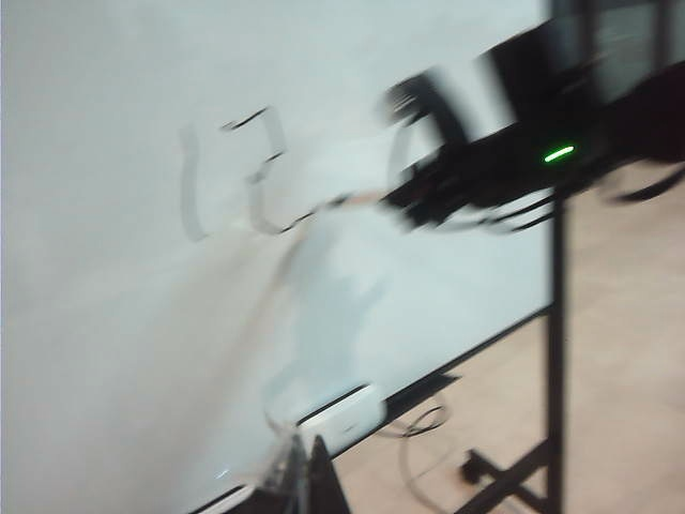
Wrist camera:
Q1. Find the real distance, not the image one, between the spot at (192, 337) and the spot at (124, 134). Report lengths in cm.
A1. 21.8cm

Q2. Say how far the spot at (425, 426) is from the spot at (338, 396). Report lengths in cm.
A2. 103.8cm

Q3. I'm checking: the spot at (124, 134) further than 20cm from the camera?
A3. yes

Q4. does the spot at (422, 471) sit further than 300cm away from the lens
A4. no

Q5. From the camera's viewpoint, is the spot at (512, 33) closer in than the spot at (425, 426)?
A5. yes

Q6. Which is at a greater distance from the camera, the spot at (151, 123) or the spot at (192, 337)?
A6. the spot at (192, 337)

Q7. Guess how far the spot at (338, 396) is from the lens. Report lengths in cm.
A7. 66.8cm

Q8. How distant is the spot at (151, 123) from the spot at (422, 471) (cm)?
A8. 130.3cm

